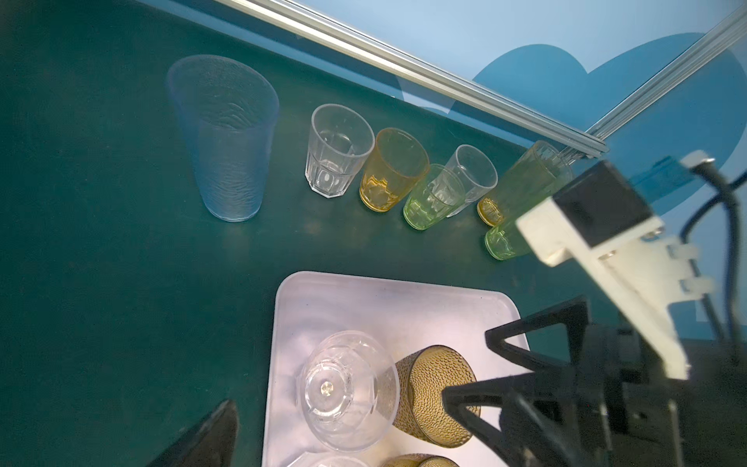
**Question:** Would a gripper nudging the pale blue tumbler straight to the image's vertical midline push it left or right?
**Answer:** Right.

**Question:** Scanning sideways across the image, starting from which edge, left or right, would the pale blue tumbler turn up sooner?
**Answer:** Left.

